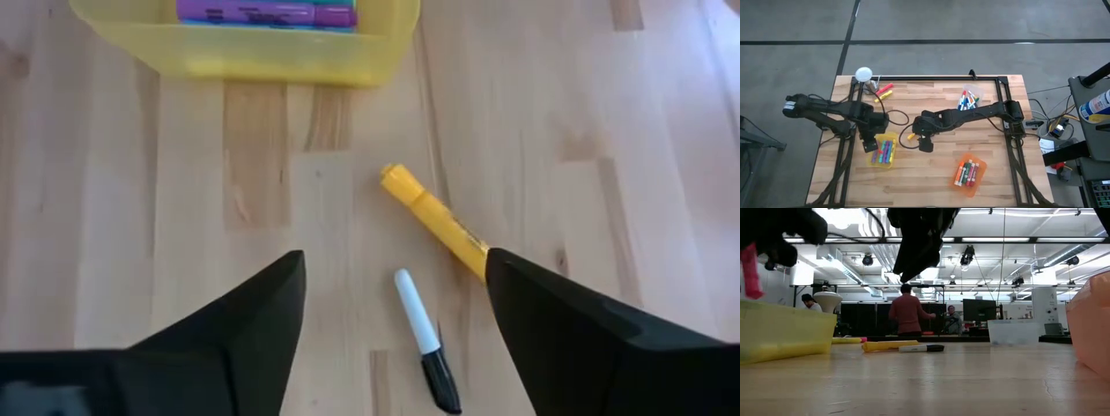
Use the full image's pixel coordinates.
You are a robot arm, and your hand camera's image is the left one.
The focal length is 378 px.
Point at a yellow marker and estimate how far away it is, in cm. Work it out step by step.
Position in the image: (436, 220)
Edge pixels: (429, 230), (449, 209)
Span in pixels = √((449 − 429)² + (230 − 209)²) = 29 px
Real span ≈ 1.8 cm
Distance = focal length × real span ÷ span in pixels = 378 × 1.8 ÷ 29 = 23.5 cm
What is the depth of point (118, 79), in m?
0.257
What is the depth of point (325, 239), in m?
0.239
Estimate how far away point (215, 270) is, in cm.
23.3
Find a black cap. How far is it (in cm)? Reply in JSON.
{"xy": [439, 379], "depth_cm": 21.3}
